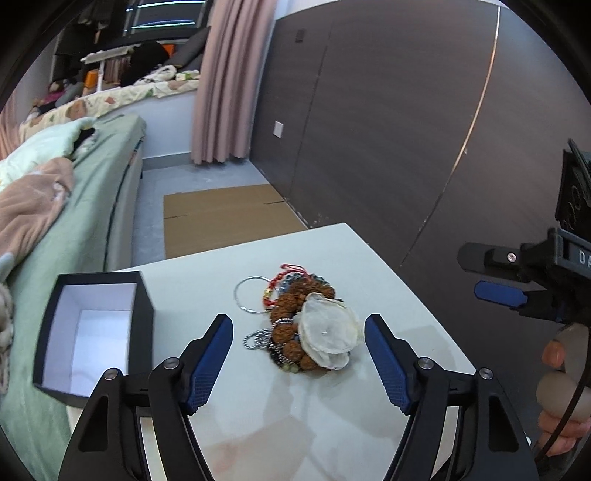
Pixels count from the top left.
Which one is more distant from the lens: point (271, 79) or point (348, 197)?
point (271, 79)

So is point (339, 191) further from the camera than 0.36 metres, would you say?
yes

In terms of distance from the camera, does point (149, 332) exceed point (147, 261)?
no

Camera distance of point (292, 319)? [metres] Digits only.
0.203

